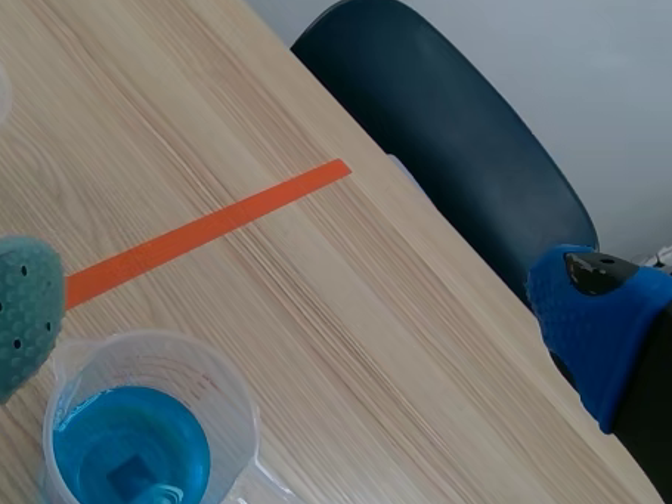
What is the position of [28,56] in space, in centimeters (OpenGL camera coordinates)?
(-23.6, 15.0, -44.6)

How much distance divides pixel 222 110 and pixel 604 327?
47.3cm

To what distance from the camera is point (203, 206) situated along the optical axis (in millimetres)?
448

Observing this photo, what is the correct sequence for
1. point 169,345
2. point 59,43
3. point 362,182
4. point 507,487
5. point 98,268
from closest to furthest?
point 169,345, point 98,268, point 507,487, point 59,43, point 362,182

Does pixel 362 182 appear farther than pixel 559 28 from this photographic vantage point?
No

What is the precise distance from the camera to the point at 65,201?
39.3 centimetres

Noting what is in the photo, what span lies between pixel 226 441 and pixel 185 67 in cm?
36.1

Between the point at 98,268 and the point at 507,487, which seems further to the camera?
the point at 507,487

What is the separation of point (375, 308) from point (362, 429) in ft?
0.35

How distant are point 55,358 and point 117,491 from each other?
0.271ft

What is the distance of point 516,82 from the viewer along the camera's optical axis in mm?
1296

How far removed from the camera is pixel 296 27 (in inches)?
47.38

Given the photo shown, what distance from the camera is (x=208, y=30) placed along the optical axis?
1.887 ft

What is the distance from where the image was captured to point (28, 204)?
37.9 cm

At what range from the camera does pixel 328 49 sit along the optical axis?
2.174 ft

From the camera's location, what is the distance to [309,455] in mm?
376

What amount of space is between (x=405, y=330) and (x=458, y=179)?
237 mm

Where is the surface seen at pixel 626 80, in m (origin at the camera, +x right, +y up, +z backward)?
(0.660, 0.389, -1.281)

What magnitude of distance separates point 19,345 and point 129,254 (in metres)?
0.31

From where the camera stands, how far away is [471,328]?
518 mm

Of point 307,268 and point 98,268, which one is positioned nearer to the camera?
point 98,268

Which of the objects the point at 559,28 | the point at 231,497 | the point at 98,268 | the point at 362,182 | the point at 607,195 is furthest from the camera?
the point at 607,195

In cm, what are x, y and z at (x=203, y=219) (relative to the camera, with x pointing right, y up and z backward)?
(-10.0, 2.5, -44.1)
